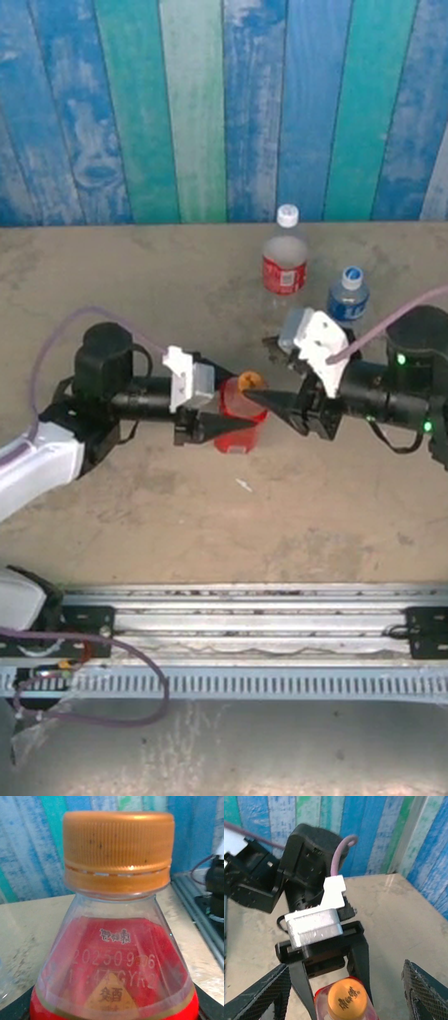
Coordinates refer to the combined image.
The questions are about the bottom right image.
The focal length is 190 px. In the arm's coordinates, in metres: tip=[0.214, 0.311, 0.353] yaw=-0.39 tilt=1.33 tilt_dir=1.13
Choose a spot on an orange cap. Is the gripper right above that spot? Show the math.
Orange cap: pixel (344, 1002)
Spot straight below the gripper: (333, 1009)
Error right in the image ~ 0.008 m
Error up in the image ~ 0.004 m
Image right, in the arm's axes = (cos(yaw), sin(yaw)) = (cos(-0.39), sin(-0.39)) = (0.925, -0.380)
Image up, in the arm's axes = (-sin(yaw), cos(yaw)) = (0.380, 0.925)
Move = error right * image right + error up * image up = 0.008 * (0.925, -0.380) + 0.004 * (0.380, 0.925) = (0.009, 0.001) m
New position = tip + move = (0.214, 0.311) + (0.009, 0.001) = (0.223, 0.312) m
Length of the move = sqrt(0.009**2 + 0.001**2) = 0.009 m
Lined up (within 0.02 m)? 0.009 < 0.02, so yes
